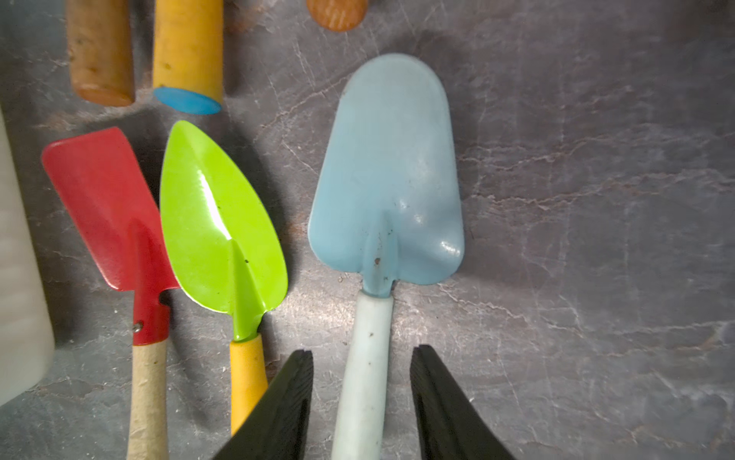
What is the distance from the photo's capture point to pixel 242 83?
13.2 centimetres

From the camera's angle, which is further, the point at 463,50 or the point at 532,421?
the point at 532,421

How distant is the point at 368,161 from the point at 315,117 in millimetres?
43

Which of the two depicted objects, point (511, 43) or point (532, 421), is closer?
point (511, 43)

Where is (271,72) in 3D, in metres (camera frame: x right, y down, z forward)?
(-0.045, -0.070, 0.127)

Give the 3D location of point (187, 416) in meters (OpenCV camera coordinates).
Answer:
(-0.126, 0.128, 0.184)

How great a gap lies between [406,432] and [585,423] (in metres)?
0.09

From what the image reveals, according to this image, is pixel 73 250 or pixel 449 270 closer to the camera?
pixel 449 270

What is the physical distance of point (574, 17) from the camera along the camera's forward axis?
9.9 cm

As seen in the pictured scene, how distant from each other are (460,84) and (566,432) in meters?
0.17

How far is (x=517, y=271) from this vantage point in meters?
0.12

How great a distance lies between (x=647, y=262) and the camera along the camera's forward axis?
0.11m

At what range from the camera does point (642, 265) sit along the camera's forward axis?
110mm

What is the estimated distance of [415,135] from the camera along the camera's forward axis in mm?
99

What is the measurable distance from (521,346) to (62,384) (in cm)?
33.8

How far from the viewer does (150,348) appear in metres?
0.15

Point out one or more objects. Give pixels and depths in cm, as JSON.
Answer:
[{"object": "pale blue shovel", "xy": [387, 191], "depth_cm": 10.6}, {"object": "green shovel", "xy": [214, 222], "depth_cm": 14.3}, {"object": "red shovel", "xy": [103, 207], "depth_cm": 15.8}]

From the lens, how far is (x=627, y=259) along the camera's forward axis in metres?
0.11
